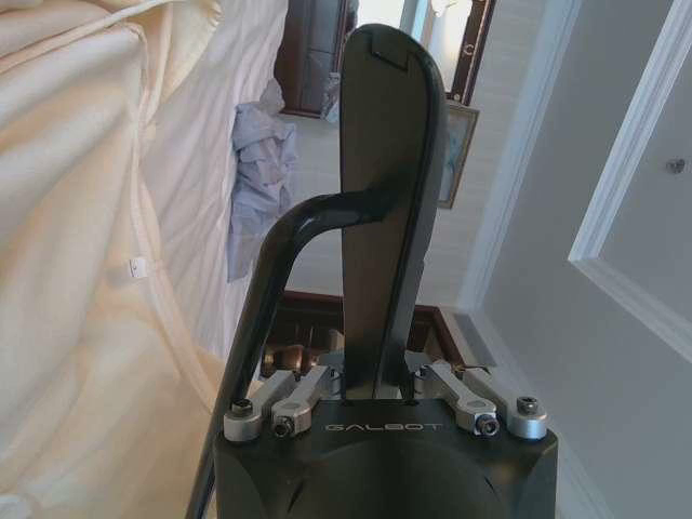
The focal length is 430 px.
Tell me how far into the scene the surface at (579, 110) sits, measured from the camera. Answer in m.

Looks like 2.841 m.

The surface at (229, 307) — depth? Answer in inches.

42.1 in from the camera.

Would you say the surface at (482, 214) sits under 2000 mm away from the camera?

no

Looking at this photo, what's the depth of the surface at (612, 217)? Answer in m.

About 2.591 m from the camera.

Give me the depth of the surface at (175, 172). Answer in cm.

Somewhere near 44.9 cm.

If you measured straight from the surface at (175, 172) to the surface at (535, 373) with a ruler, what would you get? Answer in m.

I'd say 3.090 m.

